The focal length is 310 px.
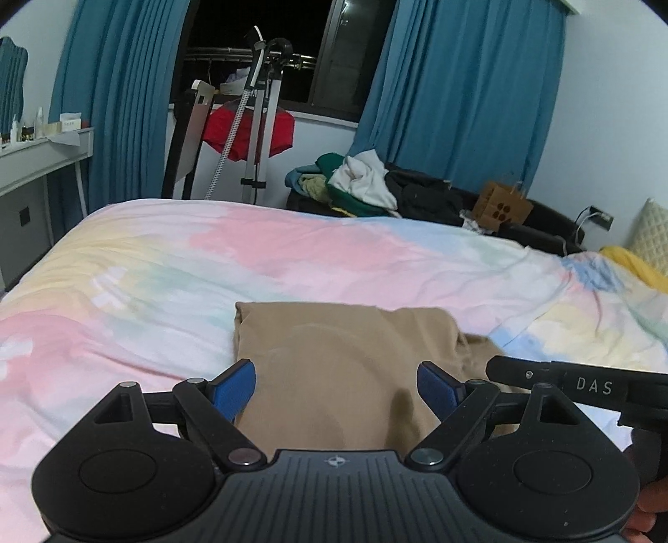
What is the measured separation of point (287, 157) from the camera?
155.1 centimetres

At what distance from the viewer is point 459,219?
129.4 centimetres

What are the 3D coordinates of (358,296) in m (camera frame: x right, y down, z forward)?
(0.028, 0.007, 0.417)

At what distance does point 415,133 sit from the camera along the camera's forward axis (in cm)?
154.7

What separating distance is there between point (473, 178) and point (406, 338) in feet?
6.063

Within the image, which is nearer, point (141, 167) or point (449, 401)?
point (449, 401)

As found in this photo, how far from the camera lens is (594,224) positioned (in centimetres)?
131.0

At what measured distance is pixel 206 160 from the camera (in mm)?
1395

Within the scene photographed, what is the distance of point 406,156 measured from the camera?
161.6 centimetres

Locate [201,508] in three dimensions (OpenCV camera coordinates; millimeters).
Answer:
(-25, 40, 43)

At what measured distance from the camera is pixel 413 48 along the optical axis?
1251 millimetres

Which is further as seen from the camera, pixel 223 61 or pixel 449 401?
pixel 223 61

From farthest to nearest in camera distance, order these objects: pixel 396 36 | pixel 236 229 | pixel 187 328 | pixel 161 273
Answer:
1. pixel 396 36
2. pixel 236 229
3. pixel 161 273
4. pixel 187 328

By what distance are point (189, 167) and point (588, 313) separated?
4.407 ft

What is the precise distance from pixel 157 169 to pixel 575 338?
1833mm

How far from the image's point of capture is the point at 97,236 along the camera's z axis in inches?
14.41

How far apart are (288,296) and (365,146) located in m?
1.373

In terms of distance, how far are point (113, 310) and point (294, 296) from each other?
22.0 centimetres

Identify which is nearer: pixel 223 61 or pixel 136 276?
pixel 136 276

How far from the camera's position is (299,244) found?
500 mm

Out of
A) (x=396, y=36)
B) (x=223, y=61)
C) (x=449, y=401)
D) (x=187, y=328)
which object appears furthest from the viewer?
(x=223, y=61)

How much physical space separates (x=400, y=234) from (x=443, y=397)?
53.5 centimetres

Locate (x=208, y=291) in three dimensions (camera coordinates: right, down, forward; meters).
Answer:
(-0.150, 0.000, 0.346)
